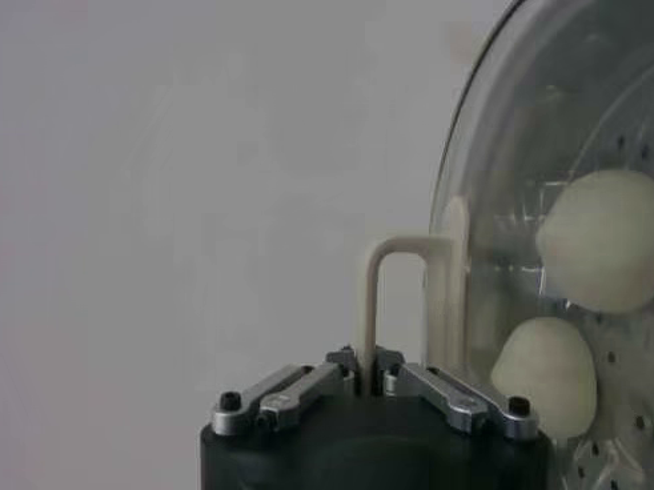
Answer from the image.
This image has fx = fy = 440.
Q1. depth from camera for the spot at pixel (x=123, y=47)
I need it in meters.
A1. about 0.497 metres

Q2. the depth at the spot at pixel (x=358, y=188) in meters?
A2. about 0.546 metres

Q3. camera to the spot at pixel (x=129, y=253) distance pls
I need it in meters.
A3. about 0.511 metres

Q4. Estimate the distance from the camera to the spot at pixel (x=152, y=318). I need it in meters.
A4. about 0.526 metres

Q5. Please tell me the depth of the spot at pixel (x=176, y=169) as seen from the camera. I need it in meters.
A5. about 0.508 metres

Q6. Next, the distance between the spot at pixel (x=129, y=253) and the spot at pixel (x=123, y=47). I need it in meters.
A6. about 0.231 metres

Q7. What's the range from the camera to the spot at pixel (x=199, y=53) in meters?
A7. about 0.501 metres

